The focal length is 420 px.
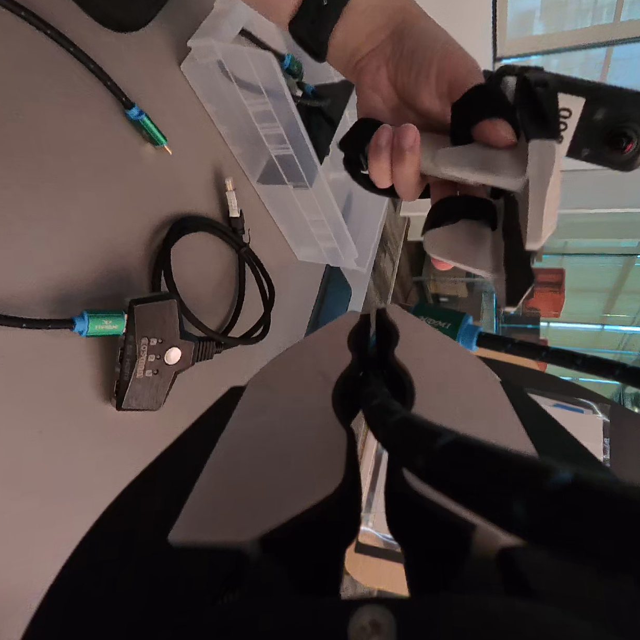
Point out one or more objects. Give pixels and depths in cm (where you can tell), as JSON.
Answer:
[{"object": "black cable", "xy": [567, 512]}, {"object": "worktop", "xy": [13, 191], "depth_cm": 29.4}, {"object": "switch", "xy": [149, 346], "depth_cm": 35.0}]

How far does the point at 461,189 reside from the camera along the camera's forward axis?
25.8 cm

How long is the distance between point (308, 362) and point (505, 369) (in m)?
0.540

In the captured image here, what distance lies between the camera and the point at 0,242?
0.289 m

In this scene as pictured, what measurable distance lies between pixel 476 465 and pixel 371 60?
264mm

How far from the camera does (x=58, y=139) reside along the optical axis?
1.043 feet

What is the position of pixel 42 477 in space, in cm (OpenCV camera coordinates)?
(-18.5, 11.0, 31.6)

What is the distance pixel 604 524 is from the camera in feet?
0.134

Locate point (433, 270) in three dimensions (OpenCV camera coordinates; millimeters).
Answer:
(1142, -465, 3964)

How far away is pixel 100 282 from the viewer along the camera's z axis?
0.347 m

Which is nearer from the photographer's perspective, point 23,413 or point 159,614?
point 159,614

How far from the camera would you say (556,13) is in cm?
241.7

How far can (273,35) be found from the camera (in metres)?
0.526

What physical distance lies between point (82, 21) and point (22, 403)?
0.264 m

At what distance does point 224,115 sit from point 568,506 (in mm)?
458

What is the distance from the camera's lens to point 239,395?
97mm
